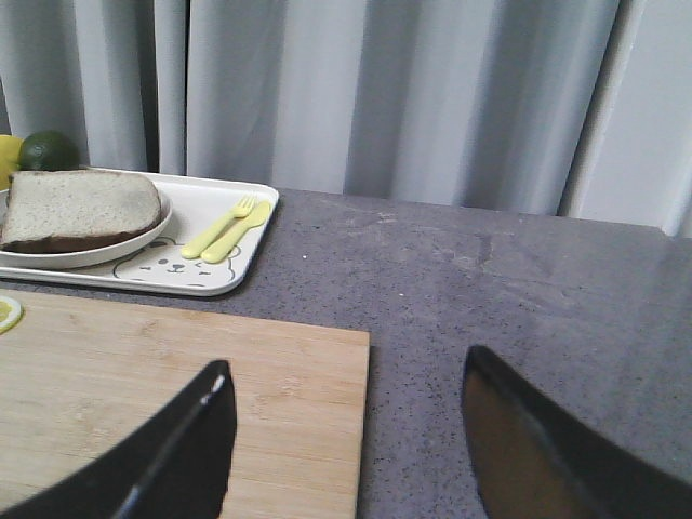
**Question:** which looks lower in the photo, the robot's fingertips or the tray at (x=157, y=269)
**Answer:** the robot's fingertips

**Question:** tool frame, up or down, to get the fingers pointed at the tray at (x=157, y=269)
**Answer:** down

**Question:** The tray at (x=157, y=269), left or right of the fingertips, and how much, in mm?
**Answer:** 185 mm left

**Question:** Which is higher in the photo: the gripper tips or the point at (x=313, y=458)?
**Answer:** the gripper tips

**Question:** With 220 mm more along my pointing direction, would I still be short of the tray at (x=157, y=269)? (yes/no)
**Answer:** yes

